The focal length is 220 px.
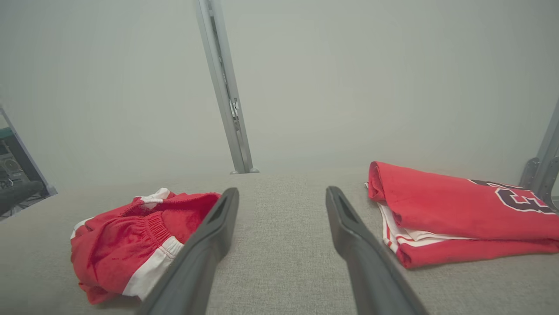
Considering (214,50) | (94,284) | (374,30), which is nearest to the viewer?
(94,284)

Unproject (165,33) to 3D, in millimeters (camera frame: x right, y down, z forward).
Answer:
(-345, -430, 637)

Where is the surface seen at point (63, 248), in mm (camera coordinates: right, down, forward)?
(-323, 109, 309)

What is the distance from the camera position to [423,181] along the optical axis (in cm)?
30.0

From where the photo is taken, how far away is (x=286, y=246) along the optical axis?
25.9 cm

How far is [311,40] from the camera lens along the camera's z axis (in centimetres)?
60.8

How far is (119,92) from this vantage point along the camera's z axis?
2.426 ft

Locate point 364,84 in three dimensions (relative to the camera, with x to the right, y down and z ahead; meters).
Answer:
(0.251, -0.270, 0.638)

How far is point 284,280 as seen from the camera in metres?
0.219

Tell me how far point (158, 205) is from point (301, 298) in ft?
0.635

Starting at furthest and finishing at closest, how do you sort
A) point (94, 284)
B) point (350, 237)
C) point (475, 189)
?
point (475, 189), point (94, 284), point (350, 237)

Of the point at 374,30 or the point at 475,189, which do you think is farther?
the point at 374,30

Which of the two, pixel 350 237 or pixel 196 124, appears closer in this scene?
pixel 350 237

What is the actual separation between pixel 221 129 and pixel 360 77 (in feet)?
1.555

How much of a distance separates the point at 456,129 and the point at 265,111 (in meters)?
0.602

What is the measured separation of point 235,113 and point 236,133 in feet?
0.237

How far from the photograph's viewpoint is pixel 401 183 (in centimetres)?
30.1

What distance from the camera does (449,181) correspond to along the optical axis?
0.972 ft

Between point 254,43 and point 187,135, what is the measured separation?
0.388 meters

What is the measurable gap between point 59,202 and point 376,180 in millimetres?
666

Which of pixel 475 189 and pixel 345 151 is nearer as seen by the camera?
pixel 475 189

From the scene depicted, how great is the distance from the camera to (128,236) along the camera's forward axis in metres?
0.214

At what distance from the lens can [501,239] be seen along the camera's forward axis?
224 mm
